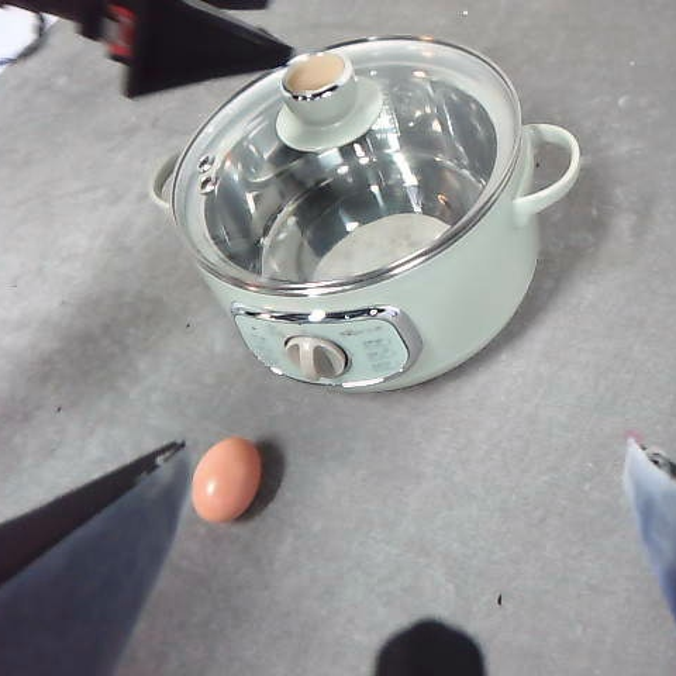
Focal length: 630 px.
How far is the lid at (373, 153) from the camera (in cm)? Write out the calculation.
True size ≈ 23.6 cm
Opposite edges: (184, 235), (514, 93)
Apparent size = sqrt((514 - 184)^2 + (235 - 93)^2) = 359 px
Distance = focal length * true size / apparent size = 630 * 23.6 / 359 = 41.4 cm
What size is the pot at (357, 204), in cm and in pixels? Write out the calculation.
True size ≈ 24.4 cm
Opposite edges: (242, 336), (503, 75)
Apparent size = sqrt((503 - 242)^2 + (336 - 75)^2) = 369 px
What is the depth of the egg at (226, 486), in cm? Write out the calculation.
True size ≈ 5.5 cm
Opposite edges: (226, 438), (226, 520)
Apparent size = 520 - 438 = 82 px
Distance = focal length * true size / apparent size = 630 * 5.5 / 82 = 42.3 cm
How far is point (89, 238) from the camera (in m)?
0.65
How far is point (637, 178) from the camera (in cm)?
53.4
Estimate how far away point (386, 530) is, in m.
0.41
